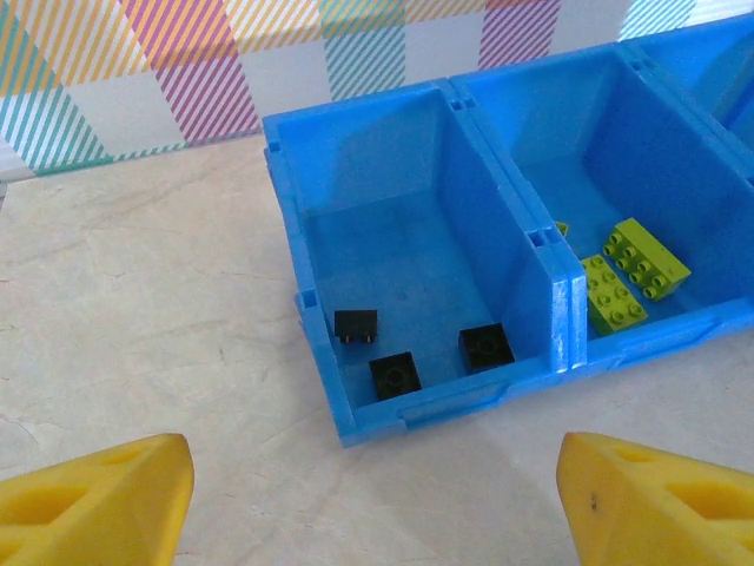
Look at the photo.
Query: Would a person carrying the tiny black squarish plastic brick at (x=394, y=372) over to the eight-stud lime-green brick at (x=653, y=268) have to move it toward the right or the left side of the photo? Return JSON.
Result: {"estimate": "right"}
Query: Does pushing the gripper 10 cm ahead make its fingertips overshoot the eight-stud lime-green brick at (x=653, y=268)? Return JSON.
Result: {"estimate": false}
Query: Picture-wise, does getting the tiny black squarish plastic brick at (x=394, y=372) to the eight-stud lime-green brick at (x=653, y=268) require moving it down or up? Return JSON.
Result: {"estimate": "up"}
